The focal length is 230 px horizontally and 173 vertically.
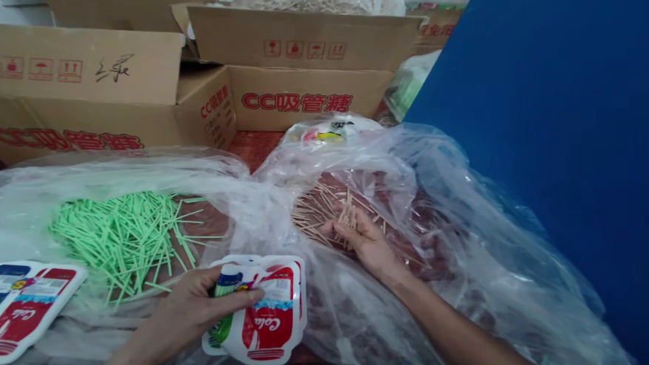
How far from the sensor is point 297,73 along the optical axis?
536mm

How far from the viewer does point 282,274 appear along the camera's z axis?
10.65 inches

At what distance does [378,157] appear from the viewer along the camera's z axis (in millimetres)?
455

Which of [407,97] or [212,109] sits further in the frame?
[407,97]

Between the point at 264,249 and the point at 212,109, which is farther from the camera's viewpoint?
the point at 212,109

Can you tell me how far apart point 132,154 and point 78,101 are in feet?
0.464

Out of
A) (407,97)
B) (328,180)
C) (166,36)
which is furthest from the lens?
(407,97)

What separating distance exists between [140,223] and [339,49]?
0.629 metres

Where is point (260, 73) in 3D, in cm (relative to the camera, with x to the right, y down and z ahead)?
(-15.4, -35.4, 51.7)

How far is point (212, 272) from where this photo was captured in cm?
24.3

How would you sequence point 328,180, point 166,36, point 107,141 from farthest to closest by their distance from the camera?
point 328,180, point 107,141, point 166,36

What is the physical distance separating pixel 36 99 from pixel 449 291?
74.0 cm

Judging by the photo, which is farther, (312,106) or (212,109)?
(312,106)

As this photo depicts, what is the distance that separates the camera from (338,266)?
0.379 m

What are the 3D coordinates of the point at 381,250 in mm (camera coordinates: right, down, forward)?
(74, 123, 358)

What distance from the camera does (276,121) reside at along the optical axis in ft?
2.208

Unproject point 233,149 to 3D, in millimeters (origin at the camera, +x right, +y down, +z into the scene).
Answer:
(-254, -121, 609)

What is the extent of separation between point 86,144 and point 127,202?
0.544 ft

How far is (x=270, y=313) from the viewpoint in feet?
0.843

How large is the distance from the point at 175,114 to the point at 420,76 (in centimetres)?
57.7

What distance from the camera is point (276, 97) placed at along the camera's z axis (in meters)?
0.586

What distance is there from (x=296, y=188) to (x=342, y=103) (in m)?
0.384

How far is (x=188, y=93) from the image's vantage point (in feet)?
1.104
